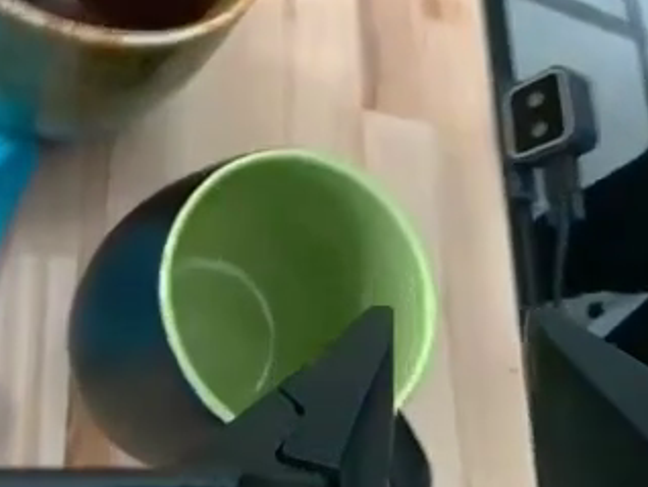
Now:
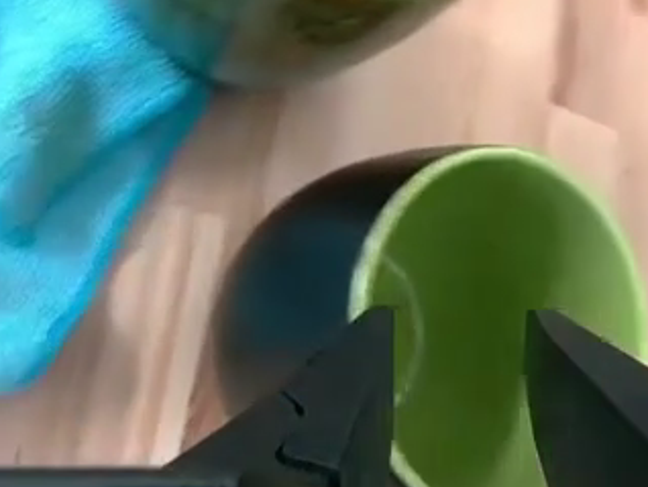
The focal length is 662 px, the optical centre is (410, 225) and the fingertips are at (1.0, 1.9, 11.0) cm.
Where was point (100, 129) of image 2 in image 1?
out of view
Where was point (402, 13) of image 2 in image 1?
[177, 55]
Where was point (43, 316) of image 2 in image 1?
out of view
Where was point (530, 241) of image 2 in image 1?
[330, 224]
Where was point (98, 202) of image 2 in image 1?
out of view
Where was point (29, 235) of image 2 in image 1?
out of view
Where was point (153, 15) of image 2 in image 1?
out of view
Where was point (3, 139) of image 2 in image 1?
out of view
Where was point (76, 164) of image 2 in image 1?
out of view
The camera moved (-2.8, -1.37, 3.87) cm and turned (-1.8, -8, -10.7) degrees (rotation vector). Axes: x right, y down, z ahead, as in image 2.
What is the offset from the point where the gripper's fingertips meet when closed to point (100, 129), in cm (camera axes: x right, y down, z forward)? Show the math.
Match in image 1: out of view, so can't triangulate
Estimated depth ~ 19.3 cm
Right of the camera = (x - centre x) * depth / focal length = (100 - 410) * 19.3 / 662 = -9.0 cm
Down from the camera = (y - centre y) * depth / focal length = (129 - 225) * 19.3 / 662 = -2.8 cm
Offset = (right, down, depth) - fingertips = (-9.0, -2.8, 19.3) - (1.0, 1.9, 11.0) = (-10.0, -4.7, 8.3) cm
If I closed now, would that point be between the fingertips? no
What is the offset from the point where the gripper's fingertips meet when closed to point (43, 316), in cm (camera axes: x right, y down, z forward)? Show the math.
Match in image 1: out of view, so can't triangulate
Estimated depth ~ 18.5 cm
Right of the camera = (x - centre x) * depth / focal length = (43 - 410) * 18.5 / 662 = -10.3 cm
Down from the camera = (y - centre y) * depth / focal length = (316 - 225) * 18.5 / 662 = 2.5 cm
Offset = (right, down, depth) - fingertips = (-10.3, 2.5, 18.5) - (1.0, 1.9, 11.0) = (-11.3, 0.6, 7.5) cm
If I closed now, would that point be between the fingertips? no
